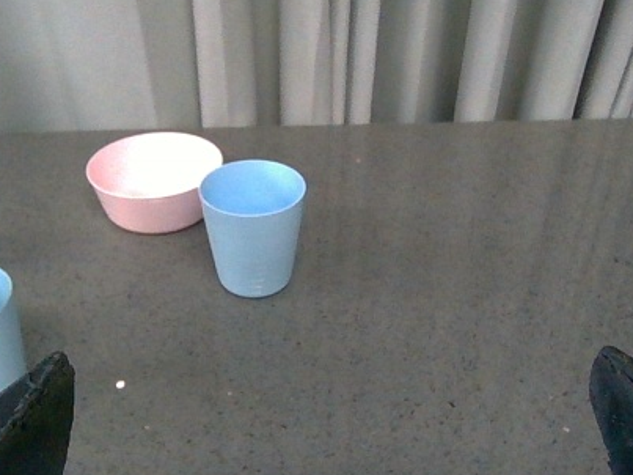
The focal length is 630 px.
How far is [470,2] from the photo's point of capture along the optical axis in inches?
27.31

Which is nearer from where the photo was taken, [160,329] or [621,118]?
[160,329]

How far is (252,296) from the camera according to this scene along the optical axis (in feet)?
1.530

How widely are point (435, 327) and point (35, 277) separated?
0.309 meters

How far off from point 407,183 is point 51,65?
1.354 feet

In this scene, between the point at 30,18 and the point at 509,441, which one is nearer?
the point at 509,441

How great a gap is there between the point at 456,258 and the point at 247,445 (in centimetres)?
24.4

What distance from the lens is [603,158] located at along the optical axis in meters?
0.679

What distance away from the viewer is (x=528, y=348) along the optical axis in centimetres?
43.7

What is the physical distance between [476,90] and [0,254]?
536 mm

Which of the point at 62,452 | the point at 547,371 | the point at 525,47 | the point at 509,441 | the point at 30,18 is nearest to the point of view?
the point at 62,452

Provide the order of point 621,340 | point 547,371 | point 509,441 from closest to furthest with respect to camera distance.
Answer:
1. point 509,441
2. point 547,371
3. point 621,340

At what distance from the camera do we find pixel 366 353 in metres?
0.427

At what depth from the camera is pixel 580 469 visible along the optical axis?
358 mm

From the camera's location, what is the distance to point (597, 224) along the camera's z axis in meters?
0.573

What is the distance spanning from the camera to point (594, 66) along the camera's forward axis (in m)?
0.727

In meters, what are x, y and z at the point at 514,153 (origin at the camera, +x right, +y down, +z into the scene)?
(0.212, -0.091, 0.685)

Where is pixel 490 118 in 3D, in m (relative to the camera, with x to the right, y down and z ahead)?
(0.207, -0.142, 0.757)

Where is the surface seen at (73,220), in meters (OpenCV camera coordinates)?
(-0.218, -0.015, 0.548)

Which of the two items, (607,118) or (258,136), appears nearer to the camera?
(258,136)

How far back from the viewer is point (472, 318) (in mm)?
460

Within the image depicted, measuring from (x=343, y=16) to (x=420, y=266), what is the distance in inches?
11.65

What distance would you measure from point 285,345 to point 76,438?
14.5 cm
